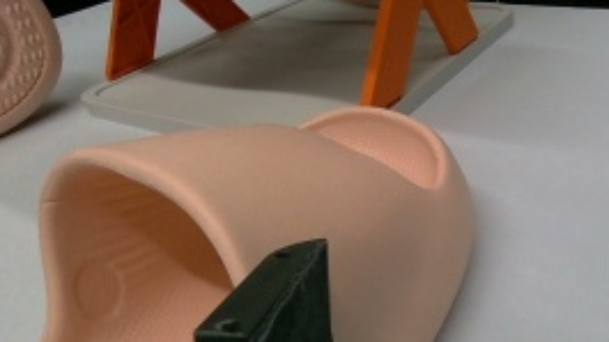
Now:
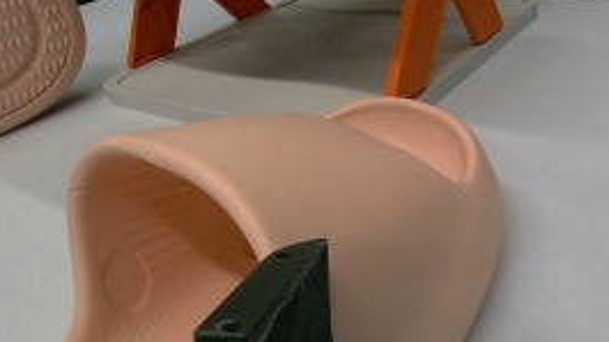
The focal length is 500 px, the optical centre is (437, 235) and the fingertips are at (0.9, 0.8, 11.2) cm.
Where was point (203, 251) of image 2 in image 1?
[176, 260]
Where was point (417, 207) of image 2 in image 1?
[383, 213]
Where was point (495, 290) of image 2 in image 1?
[465, 292]
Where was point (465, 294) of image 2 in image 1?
[433, 297]
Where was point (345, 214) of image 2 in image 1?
[317, 221]
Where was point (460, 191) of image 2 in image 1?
[430, 197]
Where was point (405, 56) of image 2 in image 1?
[380, 65]
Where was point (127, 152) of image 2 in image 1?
[97, 164]
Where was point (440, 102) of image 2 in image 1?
[415, 110]
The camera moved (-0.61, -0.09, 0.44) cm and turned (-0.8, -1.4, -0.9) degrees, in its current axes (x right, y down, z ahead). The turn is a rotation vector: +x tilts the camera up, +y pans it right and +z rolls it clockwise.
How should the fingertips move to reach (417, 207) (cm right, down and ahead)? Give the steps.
Match in image 1: (383, 213)
Lens distortion: small
Without the rotation = (383, 213) rotated by (0.8, 1.4, 0.9) degrees = (396, 205)
Disparity in x = 396 − 417 = -21 px
Pixels from centre = 396 − 437 = -41 px
Depth = (focal length × move right − pixels from centre × move ahead) ÷ disparity = (500 × (-0.61) − (-41) × 0.44) ÷ (-21) = (-305 − (-18.04)) ÷ (-21) = -286.96 ÷ (-21) = 13.7 cm
Right of the camera = (x − centre x) × depth ÷ focal length = (417 − 437) × 13.7 ÷ 500 = -0.5 cm
Down from the camera = (y − centre y) × depth ÷ focal length = (207 − 235) × 13.7 ÷ 500 = -0.8 cm
From the fingertips = (right, down, depth) − fingertips = (-0.5, -0.8, 13.7) − (0.9, 0.8, 11.2) = (-1.4, -1.6, 2.5) cm
Would the fingertips close on that exact spot? no
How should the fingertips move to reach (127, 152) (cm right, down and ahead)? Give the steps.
Match in image 1: (97, 164)
Lens distortion: small, but there's too little parallax to triangulate reliably
Depth by eye ≈ 12.5 cm
Right of the camera = (x − centre x) × depth ÷ focal length = (127 − 437) × 12.5 ÷ 500 = -7.8 cm
Down from the camera = (y − centre y) × depth ÷ focal length = (152 − 235) × 12.5 ÷ 500 = -2.1 cm
From the fingertips = (right, down, depth) − fingertips = (-7.8, -2.1, 12.5) − (0.9, 0.8, 11.2) = (-8.7, -2.9, 1.3) cm
Would the fingertips close on that exact spot? no
